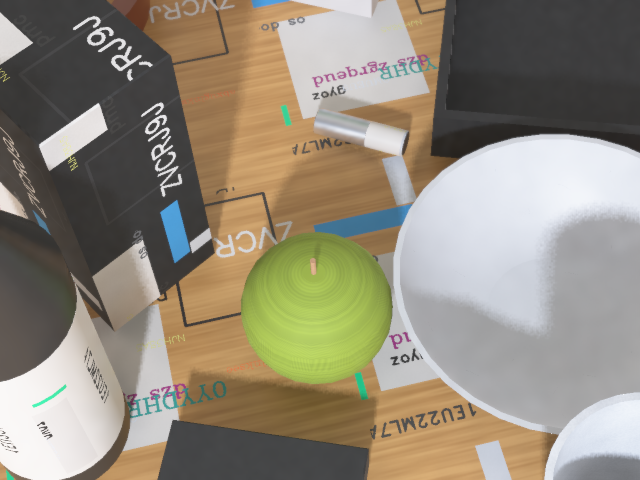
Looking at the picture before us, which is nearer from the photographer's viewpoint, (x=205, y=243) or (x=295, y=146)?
(x=205, y=243)

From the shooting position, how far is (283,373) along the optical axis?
0.527 m

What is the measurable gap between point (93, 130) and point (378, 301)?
0.148 metres

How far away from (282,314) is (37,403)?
113 mm

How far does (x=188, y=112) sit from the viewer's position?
645 millimetres

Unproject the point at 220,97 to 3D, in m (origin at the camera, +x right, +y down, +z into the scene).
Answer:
(-0.056, -0.080, 0.649)

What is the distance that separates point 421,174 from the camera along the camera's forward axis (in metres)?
0.617

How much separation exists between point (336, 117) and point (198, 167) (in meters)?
0.079

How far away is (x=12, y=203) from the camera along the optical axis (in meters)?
0.568

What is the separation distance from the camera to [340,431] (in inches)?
21.32

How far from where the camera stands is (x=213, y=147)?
0.631m

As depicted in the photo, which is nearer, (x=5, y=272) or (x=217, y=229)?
(x=5, y=272)

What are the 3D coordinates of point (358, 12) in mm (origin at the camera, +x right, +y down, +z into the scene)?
(22, -132, 675)

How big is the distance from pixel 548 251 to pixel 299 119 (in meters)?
0.155

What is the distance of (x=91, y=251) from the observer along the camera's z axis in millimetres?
513

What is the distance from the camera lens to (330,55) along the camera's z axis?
2.174 ft

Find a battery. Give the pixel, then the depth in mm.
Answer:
(361, 132), 617 mm

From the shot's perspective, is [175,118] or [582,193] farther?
[582,193]
